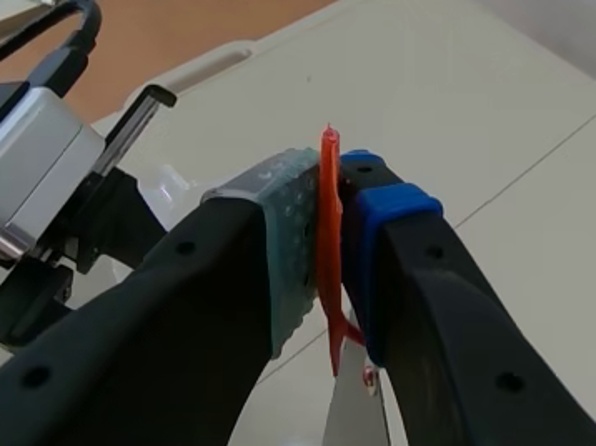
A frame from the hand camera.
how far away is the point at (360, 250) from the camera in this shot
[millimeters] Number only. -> 107
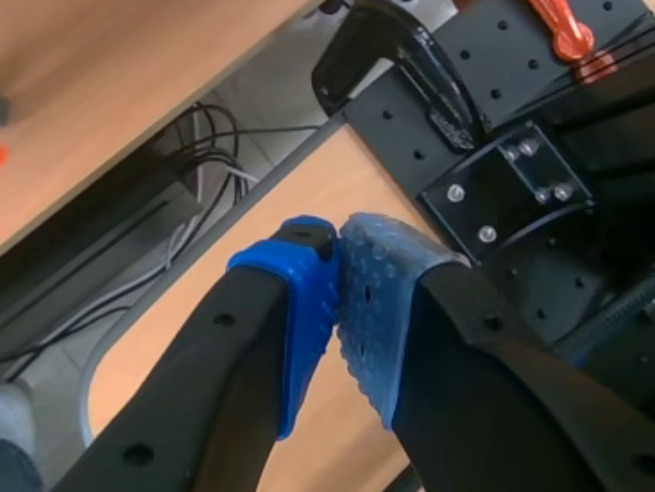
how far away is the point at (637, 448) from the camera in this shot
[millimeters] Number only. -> 70
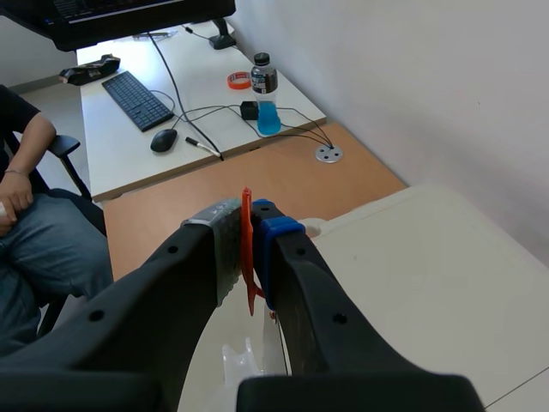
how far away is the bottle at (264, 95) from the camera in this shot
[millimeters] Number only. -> 914
